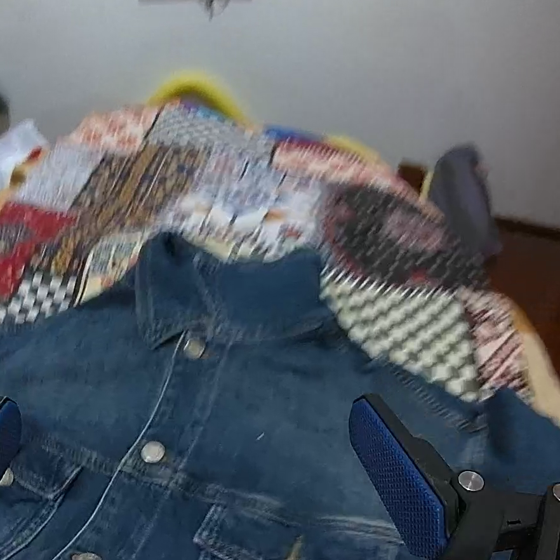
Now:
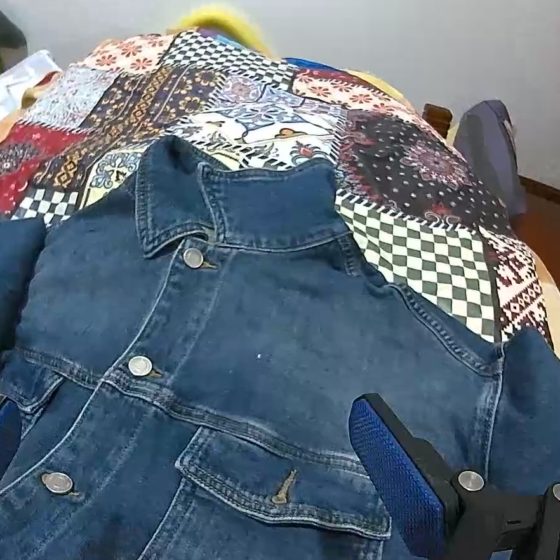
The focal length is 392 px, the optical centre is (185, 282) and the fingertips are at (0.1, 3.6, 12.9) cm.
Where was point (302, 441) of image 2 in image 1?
[305, 510]
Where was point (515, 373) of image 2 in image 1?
[496, 426]
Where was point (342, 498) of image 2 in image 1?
[345, 555]
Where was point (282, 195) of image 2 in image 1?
[272, 285]
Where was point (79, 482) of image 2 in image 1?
out of view
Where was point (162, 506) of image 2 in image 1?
out of view
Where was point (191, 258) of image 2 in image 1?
[192, 349]
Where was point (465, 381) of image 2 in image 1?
[448, 440]
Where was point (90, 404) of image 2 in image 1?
[110, 489]
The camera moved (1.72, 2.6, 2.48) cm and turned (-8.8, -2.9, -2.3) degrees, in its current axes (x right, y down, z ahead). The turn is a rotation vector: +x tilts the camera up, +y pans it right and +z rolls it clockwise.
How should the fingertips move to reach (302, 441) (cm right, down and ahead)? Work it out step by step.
Same point in image 1: (305, 510)
Lens distortion: too large to triangulate
Depth by eye ≈ 22.1 cm
Right of the camera ≈ 7.2 cm
Down from the camera ≈ 9.9 cm
From the fingertips = (right, down, depth) − fingertips = (7.2, 9.9, 22.1) − (0.1, 3.6, 12.9) = (7.1, 6.3, 9.2) cm
If I closed now, would that point be between the fingertips? no
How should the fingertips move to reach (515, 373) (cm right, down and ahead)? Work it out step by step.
Same point in image 1: (496, 426)
Lens distortion: too large to triangulate
Depth by eye ≈ 19.1 cm
Right of the camera ≈ 22.7 cm
Down from the camera ≈ 6.2 cm
From the fingertips = (right, down, depth) − fingertips = (22.7, 6.2, 19.1) − (0.1, 3.6, 12.9) = (22.6, 2.6, 6.2) cm
If I closed now, would that point be between the fingertips? no
